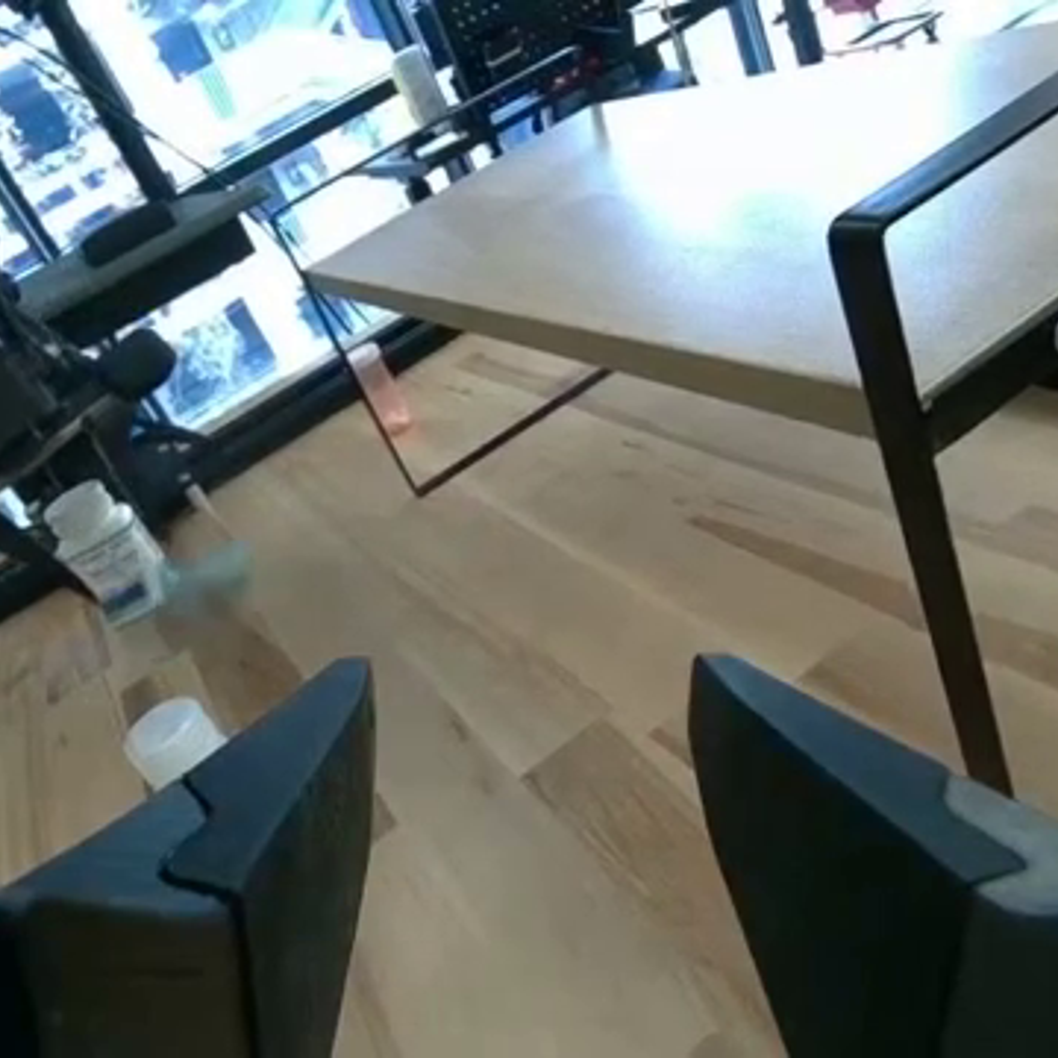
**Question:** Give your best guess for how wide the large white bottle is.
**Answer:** 45 mm

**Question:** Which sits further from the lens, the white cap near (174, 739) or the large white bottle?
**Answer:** The large white bottle

